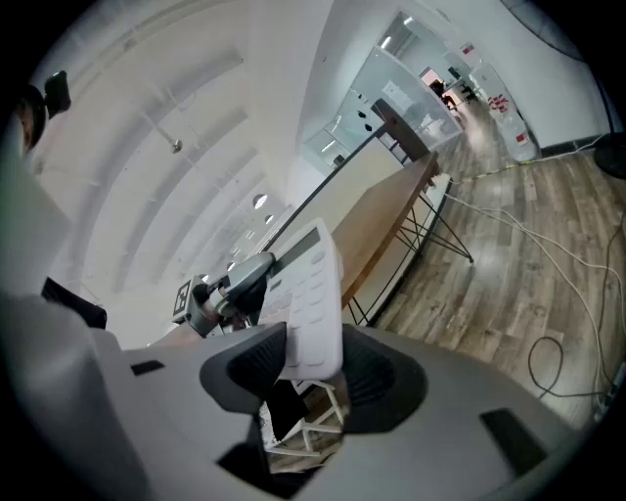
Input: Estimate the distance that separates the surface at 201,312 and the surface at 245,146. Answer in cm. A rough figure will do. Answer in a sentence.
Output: The distance of the surface at 201,312 from the surface at 245,146 is about 469 centimetres.
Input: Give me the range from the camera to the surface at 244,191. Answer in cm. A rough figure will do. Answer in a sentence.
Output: The photo places the surface at 244,191 at a depth of 468 centimetres.
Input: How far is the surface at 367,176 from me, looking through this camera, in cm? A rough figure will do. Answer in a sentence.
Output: In this image, the depth of the surface at 367,176 is roughly 105 centimetres.
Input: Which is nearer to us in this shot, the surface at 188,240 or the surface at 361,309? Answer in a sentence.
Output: In the depth comparison of the surface at 188,240 and the surface at 361,309, the closer one is the surface at 361,309.
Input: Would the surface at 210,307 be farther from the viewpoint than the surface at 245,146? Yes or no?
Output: No.
